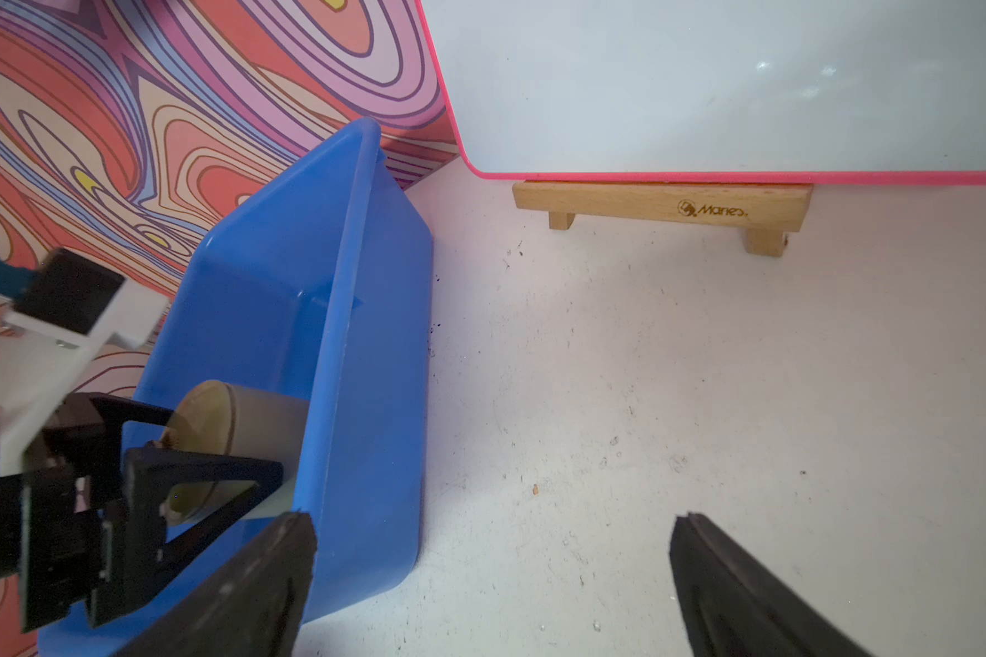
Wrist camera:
**Question:** Is the wooden stand at <766, 209> at a distance of less than 10 centimetres from the tips of the gripper fingers? Answer in JSON.
**Answer:** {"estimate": false}

